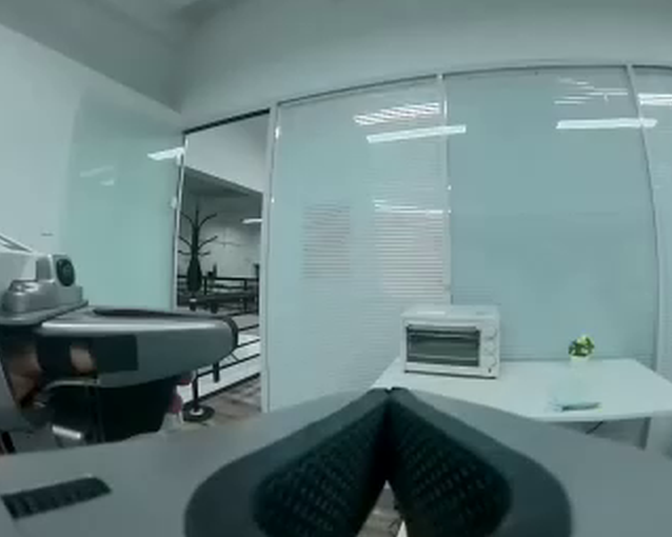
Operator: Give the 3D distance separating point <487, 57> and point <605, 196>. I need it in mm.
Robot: 971 millimeters
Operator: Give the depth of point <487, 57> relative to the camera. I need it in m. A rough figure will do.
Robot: 1.38 meters
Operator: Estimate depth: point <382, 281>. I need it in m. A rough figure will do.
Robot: 1.65 meters
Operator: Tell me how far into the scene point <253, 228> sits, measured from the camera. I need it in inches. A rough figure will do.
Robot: 92 inches
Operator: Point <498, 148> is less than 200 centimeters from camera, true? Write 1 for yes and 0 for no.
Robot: 1
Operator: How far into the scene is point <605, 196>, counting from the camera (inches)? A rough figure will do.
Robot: 46 inches
